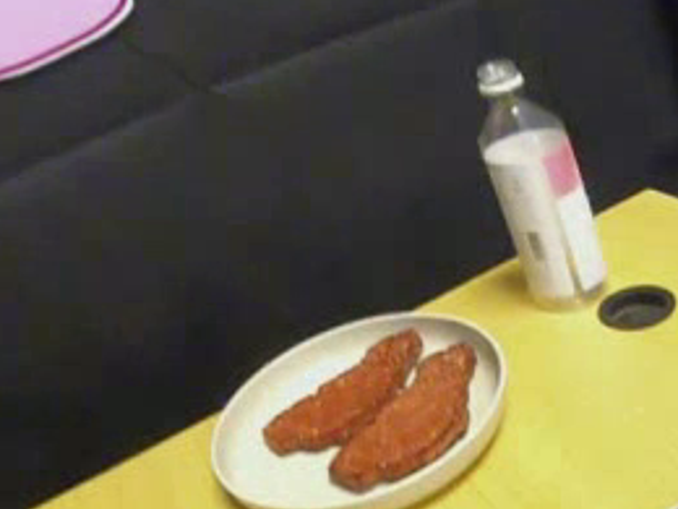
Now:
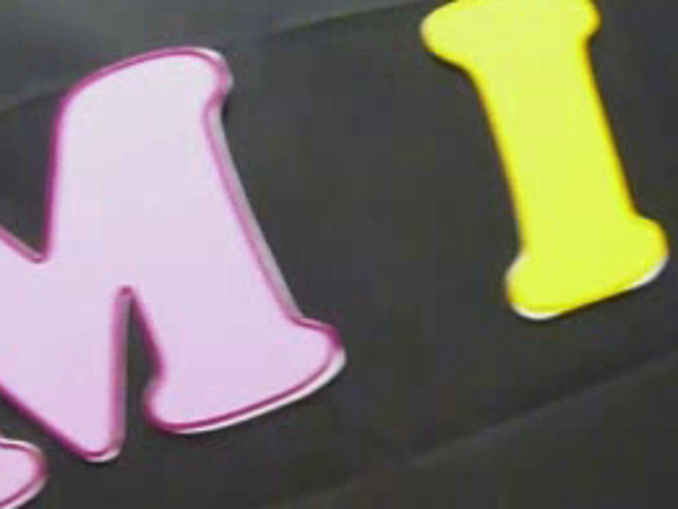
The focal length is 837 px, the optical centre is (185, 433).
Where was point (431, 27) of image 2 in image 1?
out of view
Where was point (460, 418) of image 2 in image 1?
[255, 62]
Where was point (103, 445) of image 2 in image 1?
out of view
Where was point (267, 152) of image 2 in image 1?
out of view
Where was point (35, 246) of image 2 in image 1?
out of view
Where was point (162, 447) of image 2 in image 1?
out of view
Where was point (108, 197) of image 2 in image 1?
out of view
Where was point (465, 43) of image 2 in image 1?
out of view
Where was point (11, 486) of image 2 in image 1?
out of view
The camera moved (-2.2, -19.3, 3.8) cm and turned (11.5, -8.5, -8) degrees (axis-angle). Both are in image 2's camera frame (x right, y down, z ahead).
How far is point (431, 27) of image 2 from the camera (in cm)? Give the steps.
Match in image 1: out of view, so can't triangulate
Estimated depth ~ 57.6 cm
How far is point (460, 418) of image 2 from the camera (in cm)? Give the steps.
Match in image 1: (255, 62)
Lens distortion: too large to triangulate
Estimated depth ~ 65.4 cm
